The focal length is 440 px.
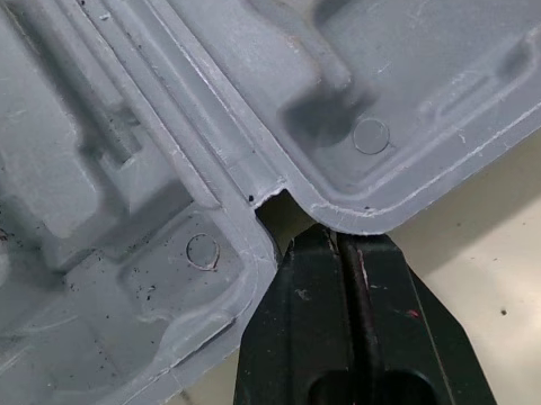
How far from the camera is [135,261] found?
0.117 metres

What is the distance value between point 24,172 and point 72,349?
0.157 feet

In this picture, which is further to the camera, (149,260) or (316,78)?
(149,260)

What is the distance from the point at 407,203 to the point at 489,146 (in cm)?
1.8

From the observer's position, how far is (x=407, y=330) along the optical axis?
6.1cm

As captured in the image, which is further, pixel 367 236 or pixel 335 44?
pixel 335 44

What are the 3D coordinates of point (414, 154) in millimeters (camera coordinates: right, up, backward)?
(28, 9, -85)

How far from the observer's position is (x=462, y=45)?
0.098 m

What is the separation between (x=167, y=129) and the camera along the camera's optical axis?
0.094 m

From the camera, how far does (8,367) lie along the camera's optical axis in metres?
0.124

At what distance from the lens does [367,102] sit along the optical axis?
10.1 centimetres

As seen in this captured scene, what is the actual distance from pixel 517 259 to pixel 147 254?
3.85 inches

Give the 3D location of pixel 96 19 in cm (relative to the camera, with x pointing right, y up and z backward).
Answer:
(-4.0, 4.2, -10.3)

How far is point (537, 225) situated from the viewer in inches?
4.43

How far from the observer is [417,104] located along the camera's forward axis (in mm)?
98

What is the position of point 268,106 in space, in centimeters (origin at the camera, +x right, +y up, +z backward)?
(0.0, 1.9, -9.0)

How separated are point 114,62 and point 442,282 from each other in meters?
0.098

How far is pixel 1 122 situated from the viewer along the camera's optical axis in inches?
4.50

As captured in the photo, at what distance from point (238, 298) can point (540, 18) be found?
0.088m

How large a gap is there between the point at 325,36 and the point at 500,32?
39 mm

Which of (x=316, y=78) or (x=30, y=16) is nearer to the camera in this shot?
(x=316, y=78)
